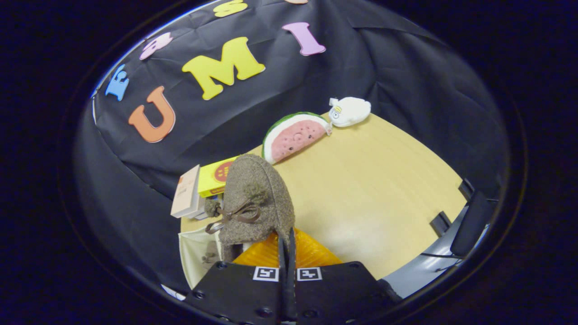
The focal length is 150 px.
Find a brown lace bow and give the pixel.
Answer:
[235,215]

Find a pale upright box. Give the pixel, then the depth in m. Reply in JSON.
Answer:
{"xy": [186, 192], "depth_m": 0.483}

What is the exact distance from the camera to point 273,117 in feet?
2.50

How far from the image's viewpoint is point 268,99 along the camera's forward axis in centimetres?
68.7

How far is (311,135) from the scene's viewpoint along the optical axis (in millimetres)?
549

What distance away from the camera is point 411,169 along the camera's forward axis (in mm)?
358

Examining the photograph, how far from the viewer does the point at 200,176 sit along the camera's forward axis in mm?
511

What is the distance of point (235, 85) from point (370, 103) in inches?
35.83

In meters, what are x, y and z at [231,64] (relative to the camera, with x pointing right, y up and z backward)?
(-0.302, 0.567, -0.494)

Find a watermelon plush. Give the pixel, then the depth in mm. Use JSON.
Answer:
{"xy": [296, 135], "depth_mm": 534}

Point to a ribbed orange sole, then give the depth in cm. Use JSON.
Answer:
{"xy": [307, 255], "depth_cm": 8.7}

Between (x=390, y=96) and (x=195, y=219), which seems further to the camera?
(x=390, y=96)

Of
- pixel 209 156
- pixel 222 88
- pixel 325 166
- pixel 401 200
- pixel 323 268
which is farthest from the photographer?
pixel 209 156

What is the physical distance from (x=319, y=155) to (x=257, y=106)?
44.8cm

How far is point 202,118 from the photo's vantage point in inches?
24.58

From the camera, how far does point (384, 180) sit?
14.81 inches

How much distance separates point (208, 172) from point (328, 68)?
0.89m

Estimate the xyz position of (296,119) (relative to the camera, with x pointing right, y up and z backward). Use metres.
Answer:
(0.012, 0.193, -0.516)

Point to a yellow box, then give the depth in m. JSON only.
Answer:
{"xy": [212, 178], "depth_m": 0.498}

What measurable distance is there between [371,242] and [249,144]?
78.9 cm

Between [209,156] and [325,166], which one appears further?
[209,156]

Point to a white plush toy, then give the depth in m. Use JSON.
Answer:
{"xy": [350, 111], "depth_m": 0.529}

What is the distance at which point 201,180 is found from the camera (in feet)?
1.61
